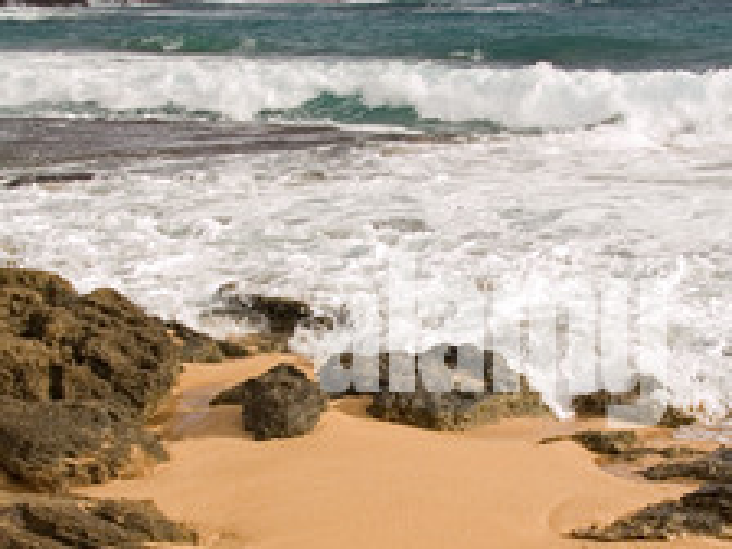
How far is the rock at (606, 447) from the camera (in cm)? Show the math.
Endpoints: (581, 445), (648, 446)
True span ~ 29.6 cm
Span in pixels = sqrt((648 - 581)**2 + (446 - 445)**2) = 67 px
Focal length ~ 1160 px
Distance from the camera = focal length * true span / span in pixels = 1160 * 29.6 / 67 = 512.5 cm
